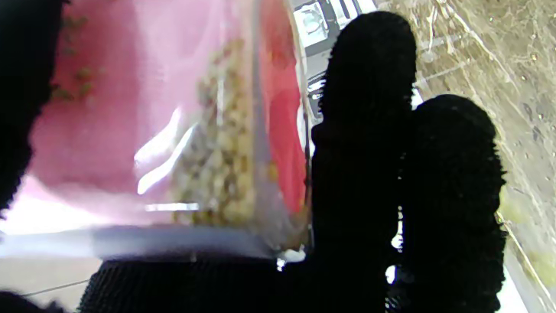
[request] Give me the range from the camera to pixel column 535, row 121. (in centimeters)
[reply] 32.0cm
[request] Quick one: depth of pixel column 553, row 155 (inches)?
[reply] 12.4in
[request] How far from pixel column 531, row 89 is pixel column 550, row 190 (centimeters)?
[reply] 7.9cm
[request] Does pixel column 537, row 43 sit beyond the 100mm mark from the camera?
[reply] yes
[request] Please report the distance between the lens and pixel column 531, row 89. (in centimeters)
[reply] 30.9cm
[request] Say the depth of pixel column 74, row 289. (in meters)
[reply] 0.671m
